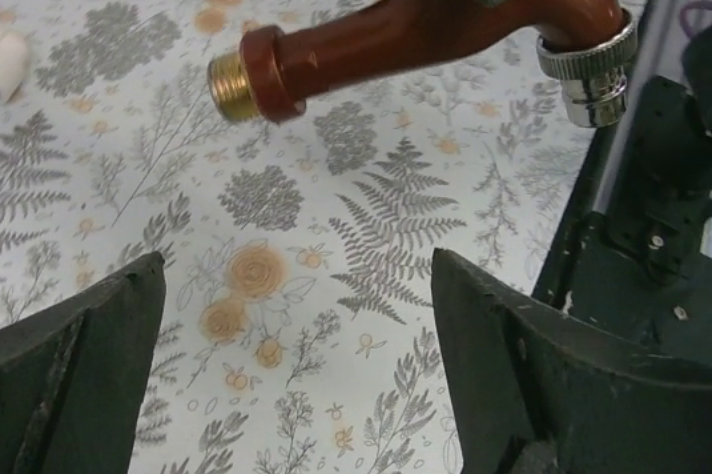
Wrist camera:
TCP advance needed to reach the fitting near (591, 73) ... 0.03m
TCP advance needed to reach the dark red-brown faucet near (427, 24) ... 0.03m
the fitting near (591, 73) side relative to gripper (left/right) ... right
